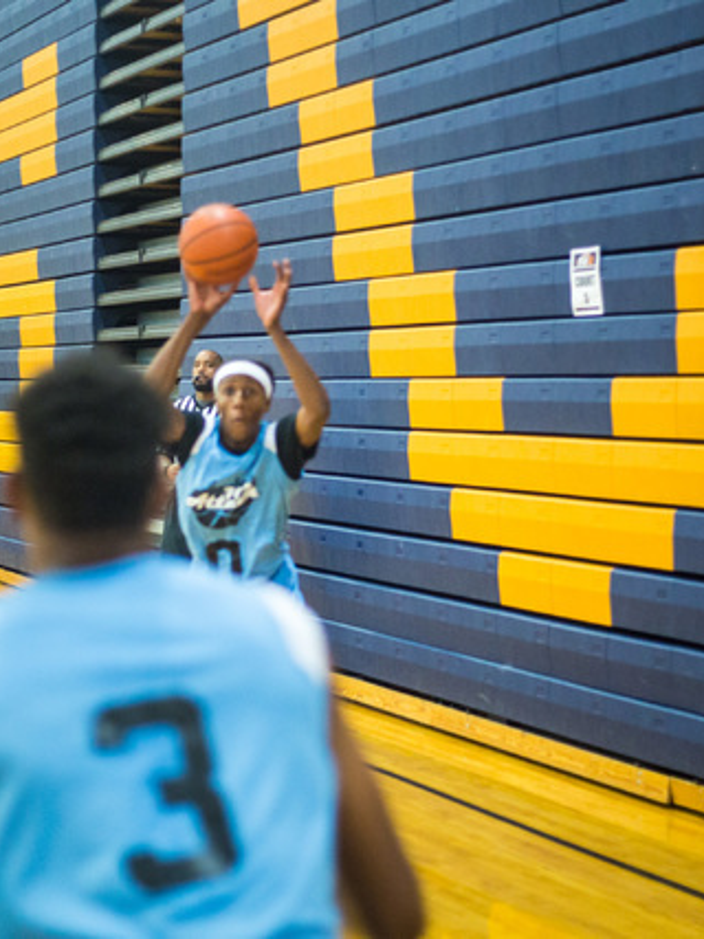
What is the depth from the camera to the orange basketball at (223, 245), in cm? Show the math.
Opposite edges: (218, 203), (218, 288)
Real size parallel to the image plane ≈ 31.1 cm
Size in pixels = 288 − 203 = 85 px
Focal length ≈ 1350 px
Distance from the camera = focal length × real size ÷ size in pixels = 1350 × 31.1 ÷ 85 = 493.9 cm
